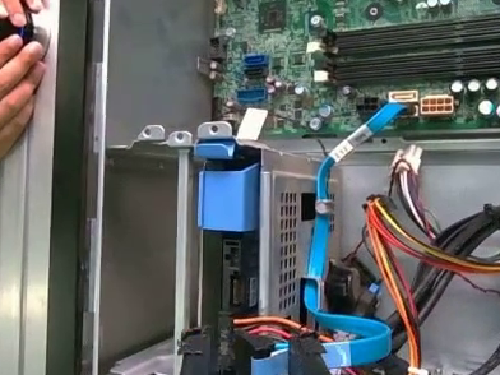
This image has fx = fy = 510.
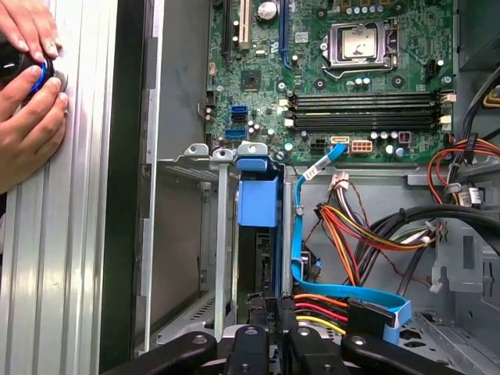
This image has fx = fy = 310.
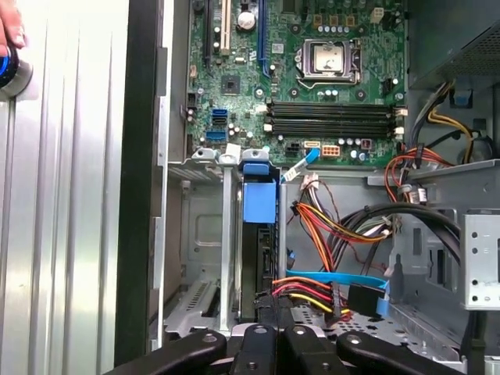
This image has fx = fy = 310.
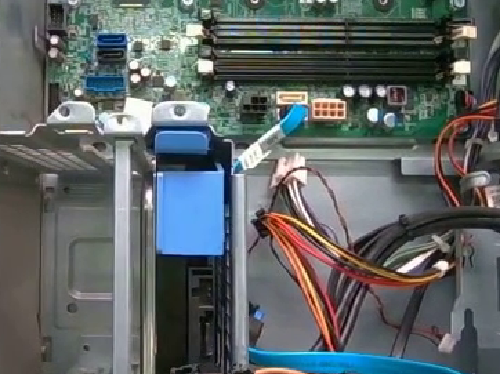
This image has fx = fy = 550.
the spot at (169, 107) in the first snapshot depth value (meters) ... 0.340
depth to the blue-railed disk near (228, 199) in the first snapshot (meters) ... 0.224
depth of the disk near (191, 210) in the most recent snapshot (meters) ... 0.171
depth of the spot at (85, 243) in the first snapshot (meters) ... 0.239
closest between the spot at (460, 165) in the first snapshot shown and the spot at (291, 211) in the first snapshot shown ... spot at (291, 211) in the first snapshot shown
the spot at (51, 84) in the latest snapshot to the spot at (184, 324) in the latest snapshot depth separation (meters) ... 0.130
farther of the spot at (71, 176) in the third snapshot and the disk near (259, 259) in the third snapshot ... spot at (71, 176) in the third snapshot
